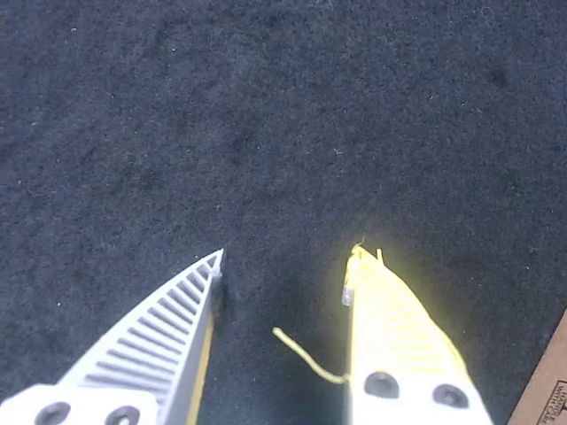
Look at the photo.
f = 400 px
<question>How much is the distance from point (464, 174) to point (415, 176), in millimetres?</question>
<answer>25 millimetres</answer>
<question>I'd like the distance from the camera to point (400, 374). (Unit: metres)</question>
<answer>0.080 metres</answer>
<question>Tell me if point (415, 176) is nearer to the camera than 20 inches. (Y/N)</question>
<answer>Y</answer>
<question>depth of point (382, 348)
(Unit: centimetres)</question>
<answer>9.1 centimetres</answer>
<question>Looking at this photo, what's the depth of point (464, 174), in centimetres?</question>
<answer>19.5 centimetres</answer>
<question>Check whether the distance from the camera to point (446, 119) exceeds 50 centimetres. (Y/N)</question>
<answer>N</answer>
